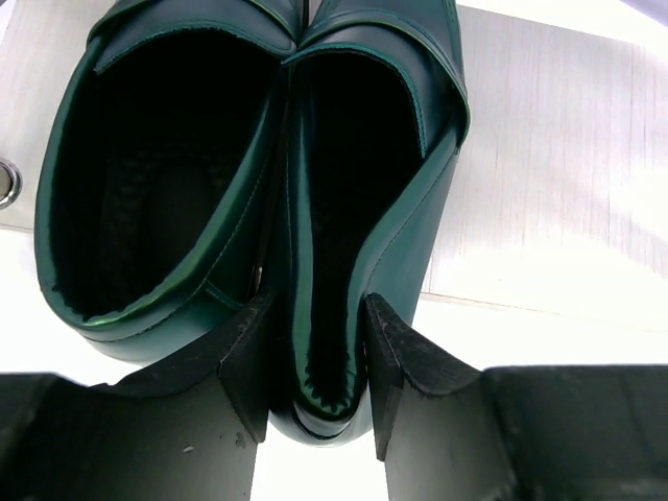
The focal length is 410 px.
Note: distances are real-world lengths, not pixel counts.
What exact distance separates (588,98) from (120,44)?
28.0 cm

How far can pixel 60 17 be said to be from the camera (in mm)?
264

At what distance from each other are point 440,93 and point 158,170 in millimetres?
133

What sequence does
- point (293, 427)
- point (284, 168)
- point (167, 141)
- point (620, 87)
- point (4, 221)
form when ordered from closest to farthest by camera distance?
point (293, 427) < point (284, 168) < point (167, 141) < point (4, 221) < point (620, 87)

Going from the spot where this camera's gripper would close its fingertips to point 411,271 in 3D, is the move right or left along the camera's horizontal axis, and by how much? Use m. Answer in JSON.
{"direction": "right", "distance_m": 0.035}

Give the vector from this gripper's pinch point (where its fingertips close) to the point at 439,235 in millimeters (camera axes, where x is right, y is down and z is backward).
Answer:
(67, -29, -93)

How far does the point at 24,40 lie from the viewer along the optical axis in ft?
0.857

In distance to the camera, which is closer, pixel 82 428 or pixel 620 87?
pixel 82 428

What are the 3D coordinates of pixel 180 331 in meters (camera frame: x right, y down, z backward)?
(-0.053, 0.025, -0.137)

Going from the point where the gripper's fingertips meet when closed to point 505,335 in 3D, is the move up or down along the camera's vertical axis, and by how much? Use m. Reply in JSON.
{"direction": "down", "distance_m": 0.042}

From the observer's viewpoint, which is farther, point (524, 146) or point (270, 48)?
point (524, 146)

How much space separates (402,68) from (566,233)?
16.2cm

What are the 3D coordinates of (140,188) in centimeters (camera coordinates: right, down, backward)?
(-9.1, -3.2, -18.9)

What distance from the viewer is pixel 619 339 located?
12.23 inches

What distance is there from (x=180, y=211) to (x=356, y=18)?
11.4 centimetres

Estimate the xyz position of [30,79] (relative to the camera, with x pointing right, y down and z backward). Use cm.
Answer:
(-19.1, -11.0, -25.3)

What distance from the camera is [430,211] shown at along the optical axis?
0.160m

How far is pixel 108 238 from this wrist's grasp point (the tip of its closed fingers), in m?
0.101

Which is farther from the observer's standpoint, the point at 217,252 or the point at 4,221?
the point at 4,221

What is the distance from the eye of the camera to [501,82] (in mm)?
267

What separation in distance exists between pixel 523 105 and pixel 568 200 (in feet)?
0.225

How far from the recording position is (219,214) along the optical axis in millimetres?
133

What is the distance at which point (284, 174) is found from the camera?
0.490ft

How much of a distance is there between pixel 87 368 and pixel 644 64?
434 mm

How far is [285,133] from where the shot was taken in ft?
0.517

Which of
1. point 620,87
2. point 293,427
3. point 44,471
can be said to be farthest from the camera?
point 620,87

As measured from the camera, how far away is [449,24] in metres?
0.197
